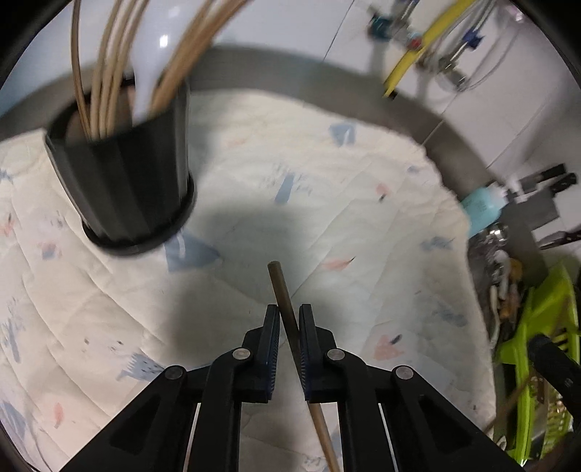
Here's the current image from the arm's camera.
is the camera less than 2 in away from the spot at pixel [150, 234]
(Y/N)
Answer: N
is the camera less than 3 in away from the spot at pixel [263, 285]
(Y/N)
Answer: N
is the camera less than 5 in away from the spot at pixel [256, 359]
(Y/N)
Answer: Y
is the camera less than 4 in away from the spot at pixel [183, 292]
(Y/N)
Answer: N
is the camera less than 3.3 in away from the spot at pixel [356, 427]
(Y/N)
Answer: Y
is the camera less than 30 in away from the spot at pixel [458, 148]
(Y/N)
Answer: Y
